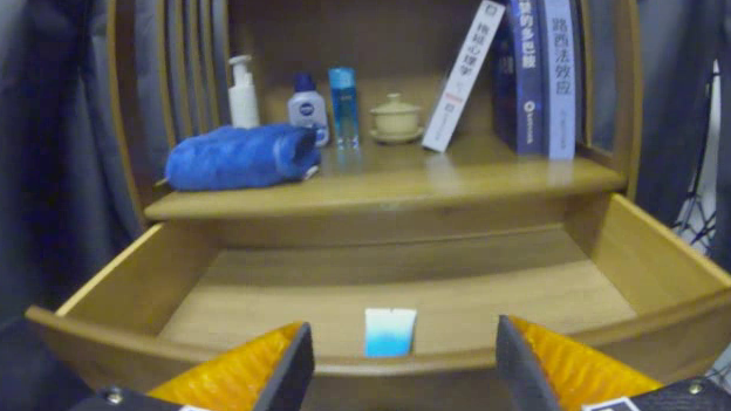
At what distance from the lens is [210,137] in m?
0.44

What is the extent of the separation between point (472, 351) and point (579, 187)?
26.1 centimetres

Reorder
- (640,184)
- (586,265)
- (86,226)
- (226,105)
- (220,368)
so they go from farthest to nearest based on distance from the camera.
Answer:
(640,184), (86,226), (226,105), (586,265), (220,368)

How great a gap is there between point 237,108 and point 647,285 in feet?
1.96

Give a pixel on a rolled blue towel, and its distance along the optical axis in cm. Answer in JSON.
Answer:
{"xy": [240, 157], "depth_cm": 39.8}

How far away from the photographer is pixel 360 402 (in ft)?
0.58

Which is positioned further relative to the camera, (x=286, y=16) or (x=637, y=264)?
(x=286, y=16)

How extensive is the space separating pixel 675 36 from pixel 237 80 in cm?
97.4

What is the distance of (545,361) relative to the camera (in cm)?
10.3

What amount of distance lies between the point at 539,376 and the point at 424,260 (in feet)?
1.17

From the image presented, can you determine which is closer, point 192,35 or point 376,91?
point 192,35

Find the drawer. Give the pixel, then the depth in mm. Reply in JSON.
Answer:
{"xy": [396, 293], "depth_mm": 390}

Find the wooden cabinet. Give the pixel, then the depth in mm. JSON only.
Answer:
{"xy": [373, 35], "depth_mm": 604}

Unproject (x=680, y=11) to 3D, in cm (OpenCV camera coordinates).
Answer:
(76.1, -53.9, 57.5)

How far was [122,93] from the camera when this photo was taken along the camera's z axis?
1.072ft

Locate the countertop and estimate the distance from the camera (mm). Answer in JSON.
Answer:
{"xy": [384, 182], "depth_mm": 405}

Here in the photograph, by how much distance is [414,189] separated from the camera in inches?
14.72

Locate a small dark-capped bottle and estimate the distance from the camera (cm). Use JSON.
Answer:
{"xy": [308, 108], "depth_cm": 58.8}

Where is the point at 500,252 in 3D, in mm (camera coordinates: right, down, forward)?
(163, 67, 442)

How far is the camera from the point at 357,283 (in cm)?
41.3

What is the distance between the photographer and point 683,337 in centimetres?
15.5

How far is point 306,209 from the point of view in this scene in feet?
1.18

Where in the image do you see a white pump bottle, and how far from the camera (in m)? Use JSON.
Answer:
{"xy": [243, 91], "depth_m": 0.554}
